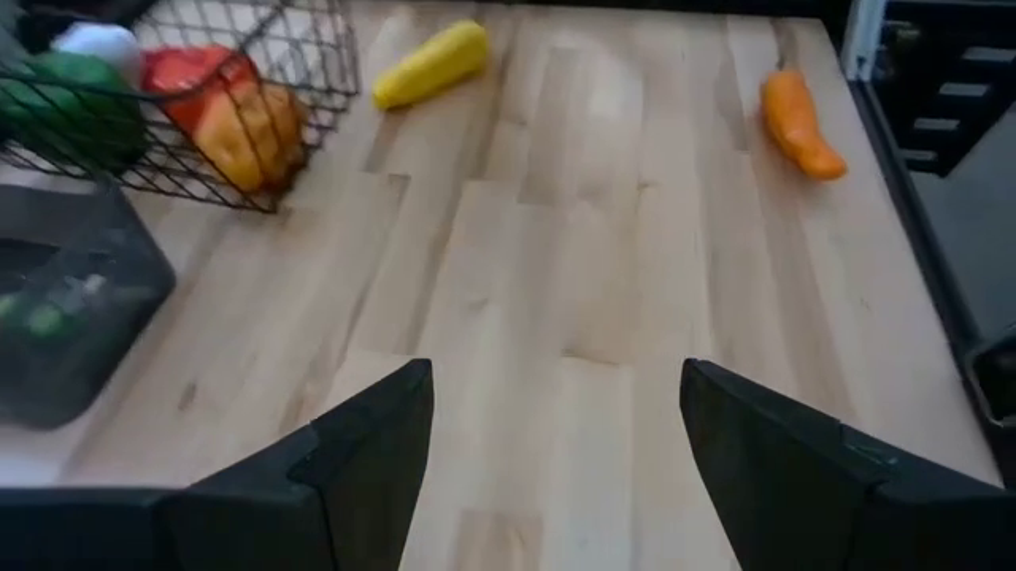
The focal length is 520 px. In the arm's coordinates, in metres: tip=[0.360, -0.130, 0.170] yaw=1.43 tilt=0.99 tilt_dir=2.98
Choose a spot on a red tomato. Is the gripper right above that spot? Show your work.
Red tomato: at (181, 68)
Spot straight below the gripper: (527, 546)
Gap right in the image ≈ -0.262 m
Gap up in the image ≈ 0.322 m
Image right, in the arm's axes = (cos(yaw), sin(yaw)) = (cos(1.43), sin(1.43)) = (0.140, 0.990)
Image up, in the arm's axes = (-sin(yaw), cos(yaw)) = (-0.990, 0.140)
Move = gap right · image right + gap up · image up = -0.262 · (0.140, 0.990) + 0.322 · (-0.990, 0.140) = (-0.355, -0.214) m
New position = tip + move = (0.360, -0.130) + (-0.355, -0.214) = (0.005, -0.344) m
Distance to move = √((-0.355)² + (-0.214)²) = 0.415 m
Lined up (within 0.02 m)? 0.415 ≥ 0.02, so no
